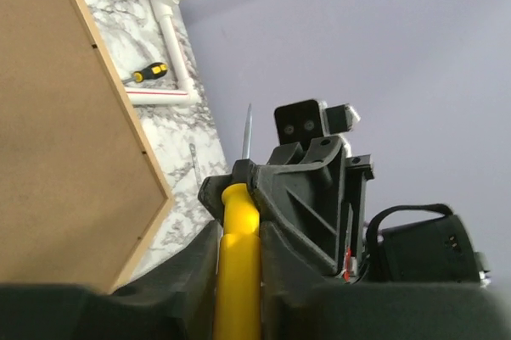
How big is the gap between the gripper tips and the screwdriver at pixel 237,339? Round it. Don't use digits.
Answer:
five centimetres
